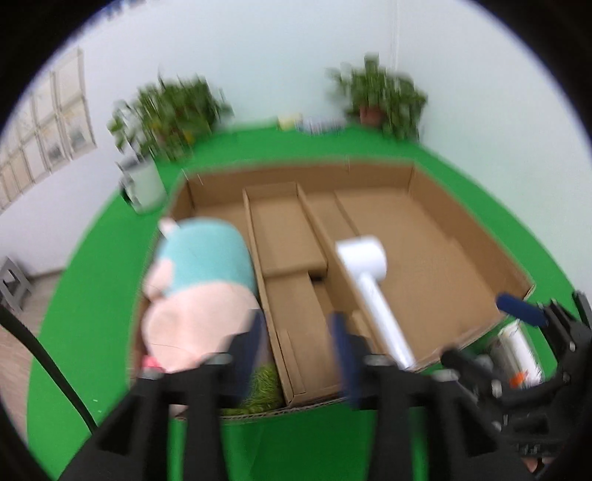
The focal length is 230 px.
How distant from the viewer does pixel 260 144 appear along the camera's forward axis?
2.572 ft

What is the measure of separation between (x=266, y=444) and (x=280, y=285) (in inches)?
6.57

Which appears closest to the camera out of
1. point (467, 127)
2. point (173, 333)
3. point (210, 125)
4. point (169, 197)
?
point (173, 333)

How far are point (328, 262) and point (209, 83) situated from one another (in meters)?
1.291

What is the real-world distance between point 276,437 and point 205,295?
147mm

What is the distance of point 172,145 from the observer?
0.776 m

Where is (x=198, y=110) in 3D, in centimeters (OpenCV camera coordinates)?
(-47.5, -68.9, 84.6)

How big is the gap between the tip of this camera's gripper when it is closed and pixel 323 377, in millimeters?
77

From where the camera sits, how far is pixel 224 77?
0.925m

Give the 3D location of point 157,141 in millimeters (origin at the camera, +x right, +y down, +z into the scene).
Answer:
(-644, -514, 795)

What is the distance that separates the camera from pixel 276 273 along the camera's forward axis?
24.1 cm

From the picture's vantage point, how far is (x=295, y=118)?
3.680ft

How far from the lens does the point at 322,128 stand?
3.006 ft

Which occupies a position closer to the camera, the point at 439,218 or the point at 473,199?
the point at 439,218

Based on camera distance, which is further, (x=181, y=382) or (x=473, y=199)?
(x=473, y=199)

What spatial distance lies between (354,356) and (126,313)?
317 mm

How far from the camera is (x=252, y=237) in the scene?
250 millimetres

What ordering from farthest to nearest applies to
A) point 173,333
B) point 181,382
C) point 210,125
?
point 210,125, point 173,333, point 181,382

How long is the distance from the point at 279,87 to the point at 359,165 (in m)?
0.990

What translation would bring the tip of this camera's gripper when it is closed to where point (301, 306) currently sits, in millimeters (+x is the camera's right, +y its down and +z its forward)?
(4, 17, 93)

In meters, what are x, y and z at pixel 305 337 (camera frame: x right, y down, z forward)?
(0.007, 0.076, 0.198)

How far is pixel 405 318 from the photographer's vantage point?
0.249 m

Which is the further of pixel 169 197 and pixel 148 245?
pixel 169 197

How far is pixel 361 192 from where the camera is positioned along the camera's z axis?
0.459m

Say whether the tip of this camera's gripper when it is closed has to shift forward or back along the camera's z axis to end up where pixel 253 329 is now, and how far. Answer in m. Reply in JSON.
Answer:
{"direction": "back", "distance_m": 0.034}

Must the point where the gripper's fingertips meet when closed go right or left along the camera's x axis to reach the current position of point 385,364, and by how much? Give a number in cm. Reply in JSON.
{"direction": "right", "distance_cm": 3.2}

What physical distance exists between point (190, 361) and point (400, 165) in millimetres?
495
